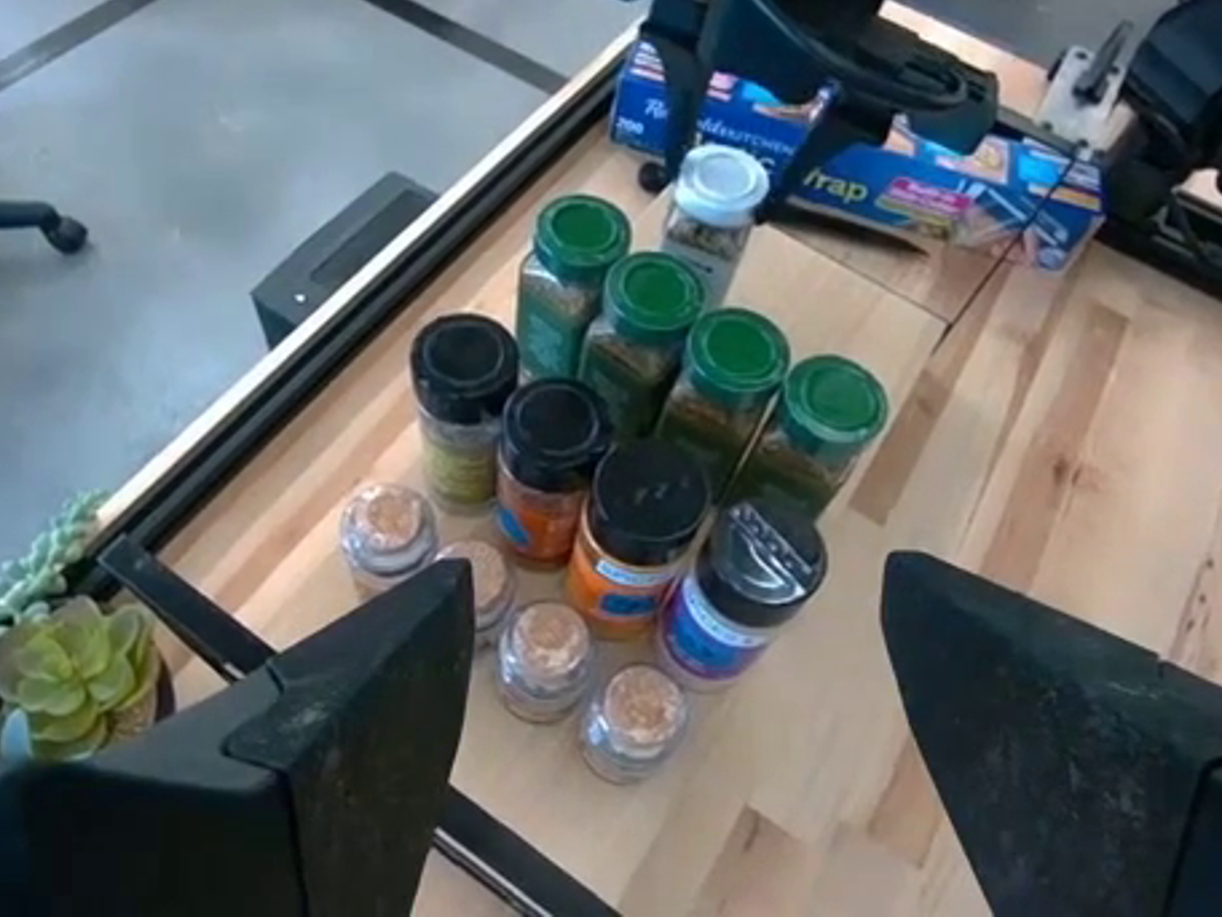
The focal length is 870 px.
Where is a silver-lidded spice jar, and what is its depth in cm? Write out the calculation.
Pixel: (636, 711)
Edge pixels: (596, 695), (668, 755)
Size in the image = √((668 - 596)² + (755 - 695)²) = 94 px
Actual size ≈ 3.5 cm
Distance = focal length × actual size / size in the image = 870 × 3.5 / 94 = 32.4 cm
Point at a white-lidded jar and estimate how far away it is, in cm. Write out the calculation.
Pixel: (714, 202)
Edge pixels: (670, 208), (747, 239)
Size in the image = √((747 - 670)² + (239 - 208)²) = 83 px
Actual size ≈ 3.9 cm
Distance = focal length × actual size / size in the image = 870 × 3.9 / 83 = 40.9 cm
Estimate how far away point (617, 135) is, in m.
0.642
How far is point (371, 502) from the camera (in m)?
0.360
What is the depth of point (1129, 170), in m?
0.605
